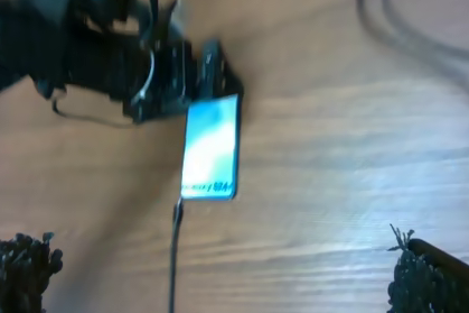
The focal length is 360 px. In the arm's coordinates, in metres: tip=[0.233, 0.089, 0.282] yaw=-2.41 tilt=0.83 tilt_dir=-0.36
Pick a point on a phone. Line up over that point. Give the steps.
Phone: pixel (209, 174)
Going straight down, the gripper lands at: (364, 237)
Offset right in the picture: about -0.169 m
Offset up in the picture: about 0.070 m
Picture right, in the arm's axes = (cos(yaw), sin(yaw)) = (cos(-2.41), sin(-2.41)) = (-0.744, -0.668)
Picture up, in the arm's axes = (-sin(yaw), cos(yaw)) = (0.668, -0.744)
Move = offset right * picture right + offset up * picture up = -0.169 * (-0.744, -0.668) + 0.070 * (0.668, -0.744) = (0.172, 0.061) m
New position = tip + move = (0.233, 0.089) + (0.172, 0.061) = (0.405, 0.150) m
Length of the move = sqrt(0.172^2 + 0.061^2) = 0.182 m
Lined up before the move (within 0.02 m)? 0.182 >= 0.02, so no
